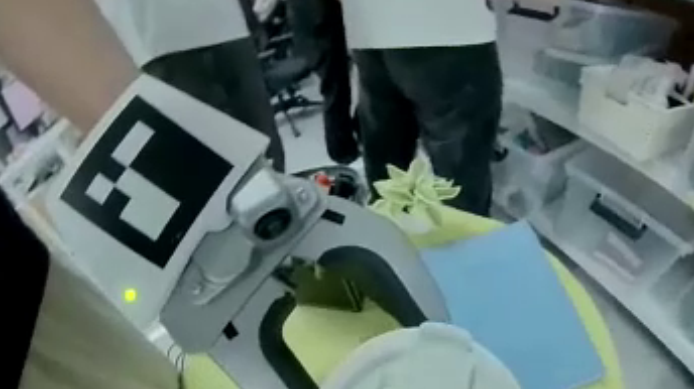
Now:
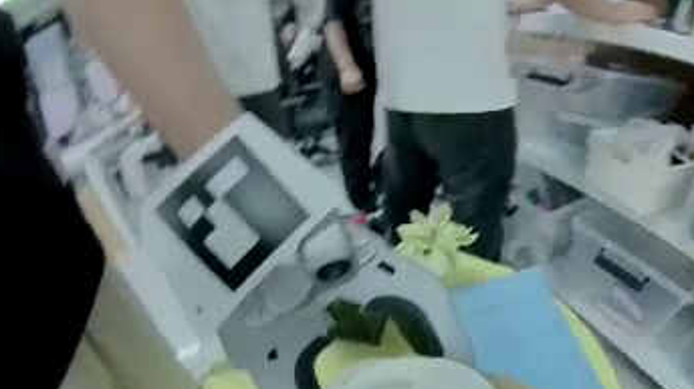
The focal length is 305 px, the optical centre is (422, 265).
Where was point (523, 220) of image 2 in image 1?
[514, 164]
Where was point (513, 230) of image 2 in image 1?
[503, 175]
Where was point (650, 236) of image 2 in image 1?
[647, 182]
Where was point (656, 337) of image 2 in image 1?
[653, 287]
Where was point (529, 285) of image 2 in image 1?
[518, 239]
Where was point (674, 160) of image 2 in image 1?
[672, 101]
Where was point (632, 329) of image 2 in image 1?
[628, 278]
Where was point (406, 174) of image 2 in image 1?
[383, 120]
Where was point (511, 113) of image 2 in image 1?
[493, 51]
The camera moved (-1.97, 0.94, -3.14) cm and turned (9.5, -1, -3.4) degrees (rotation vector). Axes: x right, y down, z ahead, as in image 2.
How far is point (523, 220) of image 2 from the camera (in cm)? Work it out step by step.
In image 1: (514, 164)
Lens distortion: small
Corrected for the turn = (514, 164) rotated by (-9.5, 1, 3.4) degrees = (520, 223)
Disparity in x = 520 - 523 = -3 px, too small to triangulate
Depth by eye ≈ 106.5 cm
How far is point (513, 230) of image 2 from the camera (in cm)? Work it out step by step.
In image 1: (503, 175)
Lens distortion: small
Corrected for the turn = (503, 175) rotated by (-9.5, 1, 3.4) degrees = (510, 232)
Disparity in x = 510 - 513 = -3 px, too small to triangulate
Depth by eye ≈ 113.0 cm
